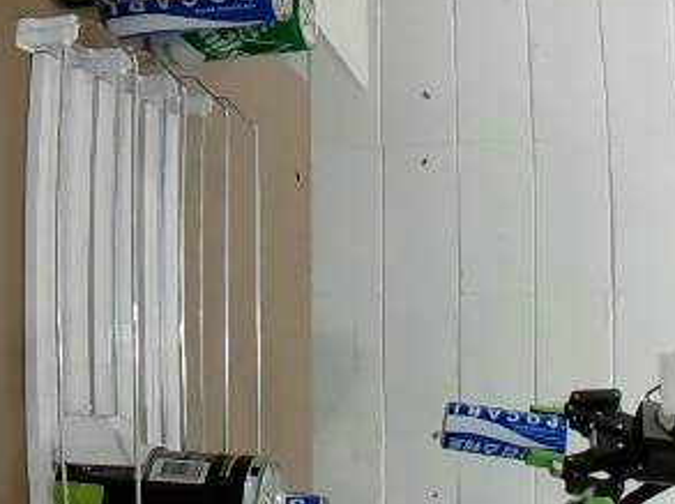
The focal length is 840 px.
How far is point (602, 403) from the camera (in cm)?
86.7
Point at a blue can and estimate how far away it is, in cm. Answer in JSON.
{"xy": [484, 431], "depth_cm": 84.6}
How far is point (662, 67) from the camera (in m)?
2.07
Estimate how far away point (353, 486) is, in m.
2.16
